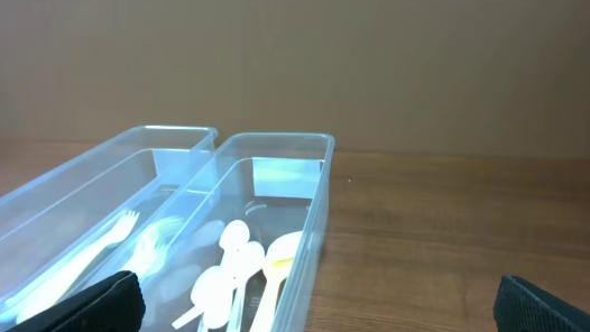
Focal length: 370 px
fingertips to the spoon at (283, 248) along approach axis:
23.6cm
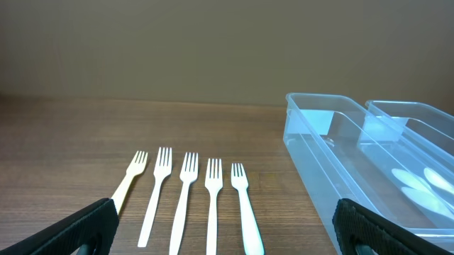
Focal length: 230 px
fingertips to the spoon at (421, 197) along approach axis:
19.7cm
